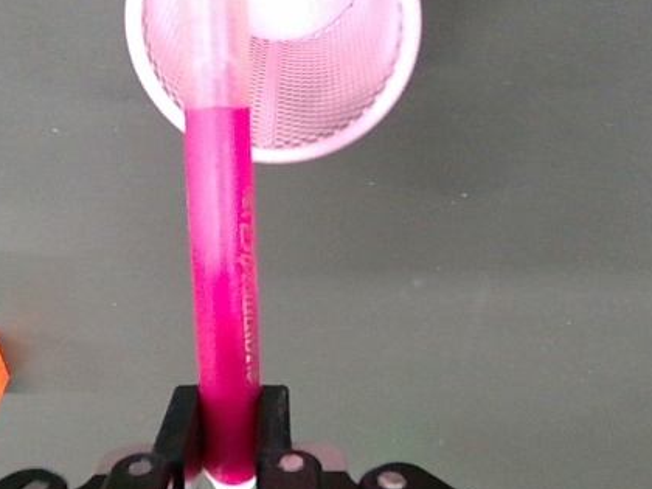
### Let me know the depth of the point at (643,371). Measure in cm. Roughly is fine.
approx. 45 cm

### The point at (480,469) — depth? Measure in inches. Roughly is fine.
approx. 21 in

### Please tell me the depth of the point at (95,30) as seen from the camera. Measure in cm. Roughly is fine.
approx. 27 cm

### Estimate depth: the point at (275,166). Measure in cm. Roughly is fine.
approx. 33 cm

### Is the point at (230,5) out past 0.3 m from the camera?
nope

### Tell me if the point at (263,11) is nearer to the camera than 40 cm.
yep

